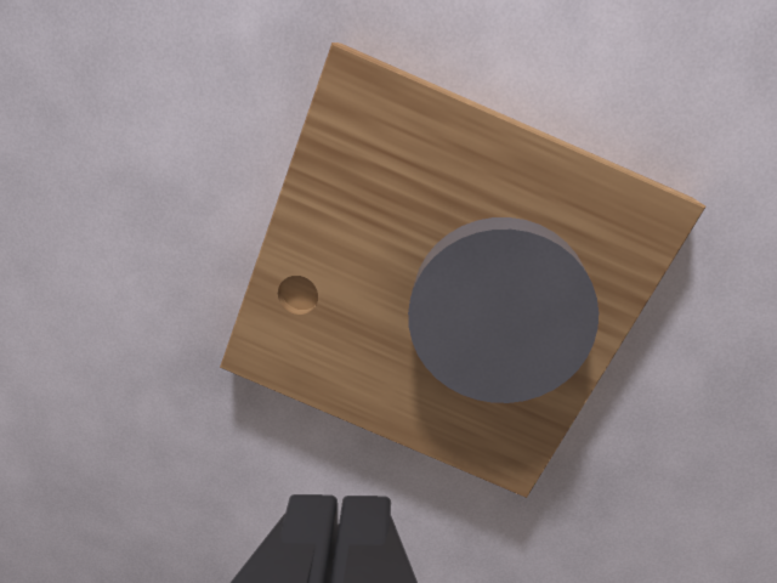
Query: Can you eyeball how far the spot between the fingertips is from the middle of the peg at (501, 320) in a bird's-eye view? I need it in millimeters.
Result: 30
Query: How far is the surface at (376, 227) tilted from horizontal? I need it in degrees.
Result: 0
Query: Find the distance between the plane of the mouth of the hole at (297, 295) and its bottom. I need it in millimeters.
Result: 3
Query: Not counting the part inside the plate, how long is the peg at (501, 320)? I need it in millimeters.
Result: 12
